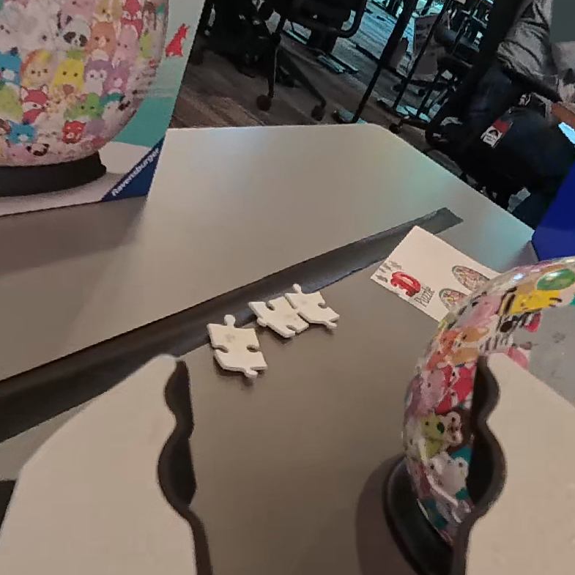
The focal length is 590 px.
**Question:** Can you tell how far the spot at pixel <94, 568> is from the camera in cm?
**Answer:** 7.2

**Question:** Of the two, the spot at pixel <432, 412> and the spot at pixel <194, 541>, which one is farther back?
**Answer:** spot at pixel <432, 412>

**Question:** Is the spot at pixel <343, 109> or the spot at pixel <342, 424> the nearer one?
**Answer:** spot at pixel <342, 424>

**Question:** how far the spot at pixel <432, 412> from the spot at pixel <149, 565>
In cm, please.
**Answer:** 13.7

**Question:** Say how much deeper the spot at pixel <535, 182> sits than the spot at pixel <149, 565>. In cm, please.
**Answer:** 212.0

